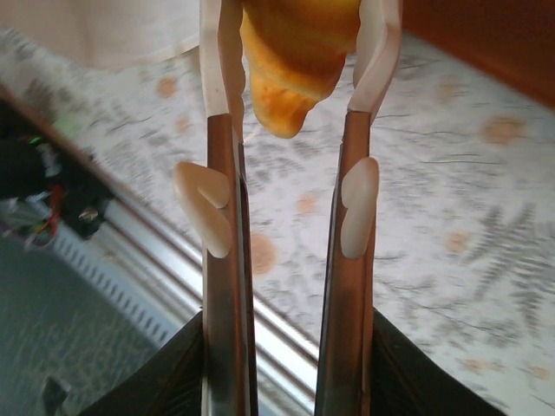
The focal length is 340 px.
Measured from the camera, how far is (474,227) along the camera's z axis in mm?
236

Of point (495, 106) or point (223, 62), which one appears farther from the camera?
point (495, 106)

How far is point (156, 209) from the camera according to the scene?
33.9 cm

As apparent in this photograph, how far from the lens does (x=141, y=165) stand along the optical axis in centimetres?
33.7

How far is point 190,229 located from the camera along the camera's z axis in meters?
0.33

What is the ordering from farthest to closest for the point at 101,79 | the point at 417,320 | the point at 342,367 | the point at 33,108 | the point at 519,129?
the point at 33,108 → the point at 101,79 → the point at 417,320 → the point at 519,129 → the point at 342,367

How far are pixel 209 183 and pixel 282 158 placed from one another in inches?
8.04

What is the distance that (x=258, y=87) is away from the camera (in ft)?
0.51

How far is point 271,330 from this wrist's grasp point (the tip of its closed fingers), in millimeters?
226

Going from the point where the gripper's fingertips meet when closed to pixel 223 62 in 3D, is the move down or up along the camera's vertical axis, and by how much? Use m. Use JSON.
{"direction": "up", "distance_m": 0.076}

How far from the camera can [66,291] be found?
0.40 m

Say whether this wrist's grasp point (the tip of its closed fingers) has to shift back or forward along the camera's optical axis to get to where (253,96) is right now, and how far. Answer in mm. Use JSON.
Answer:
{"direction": "forward", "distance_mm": 66}

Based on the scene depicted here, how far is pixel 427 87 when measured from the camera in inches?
9.14

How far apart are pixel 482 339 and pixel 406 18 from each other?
9.23 inches

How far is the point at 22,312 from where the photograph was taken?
0.44 metres

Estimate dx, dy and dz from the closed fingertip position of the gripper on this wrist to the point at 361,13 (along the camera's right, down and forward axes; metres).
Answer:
(0.027, -0.102, 0.023)

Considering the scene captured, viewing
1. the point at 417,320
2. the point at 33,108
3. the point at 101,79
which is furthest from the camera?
the point at 33,108

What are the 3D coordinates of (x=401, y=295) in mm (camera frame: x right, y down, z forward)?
(96, 66, 263)

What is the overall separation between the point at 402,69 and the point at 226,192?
0.674 feet

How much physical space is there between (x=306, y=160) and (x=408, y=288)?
127 millimetres

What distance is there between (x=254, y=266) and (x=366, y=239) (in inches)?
9.37

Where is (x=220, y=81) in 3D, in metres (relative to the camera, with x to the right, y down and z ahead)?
(-0.016, -0.036, 0.095)

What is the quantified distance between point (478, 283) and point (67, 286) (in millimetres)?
431

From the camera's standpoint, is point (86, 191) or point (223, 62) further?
point (86, 191)

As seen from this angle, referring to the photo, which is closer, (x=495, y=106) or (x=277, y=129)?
(x=277, y=129)

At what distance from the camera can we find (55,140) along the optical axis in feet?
1.23

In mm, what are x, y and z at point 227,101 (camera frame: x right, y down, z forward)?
(-14, -30, 94)
